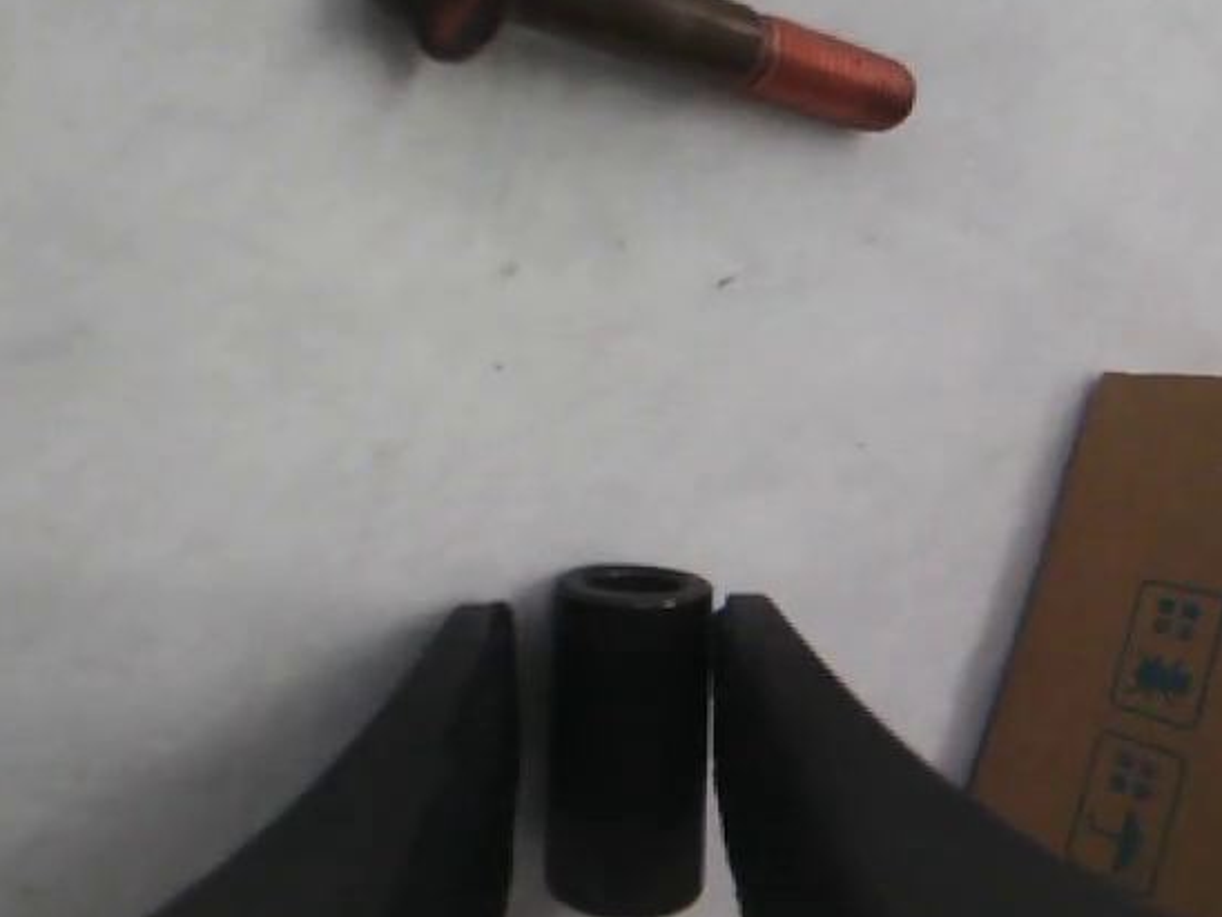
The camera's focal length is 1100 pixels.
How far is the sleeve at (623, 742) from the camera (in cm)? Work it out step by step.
Actual size ≈ 1.6 cm
Edges: (546, 740), (704, 745)
Size in the image = √((704 - 546)² + (745 - 740)²) = 158 px
Depth = focal length × actual size / size in the image = 1100 × 1.6 / 158 = 11.1 cm
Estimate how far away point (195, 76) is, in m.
0.098
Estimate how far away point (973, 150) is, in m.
0.143
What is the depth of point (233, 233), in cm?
10.0
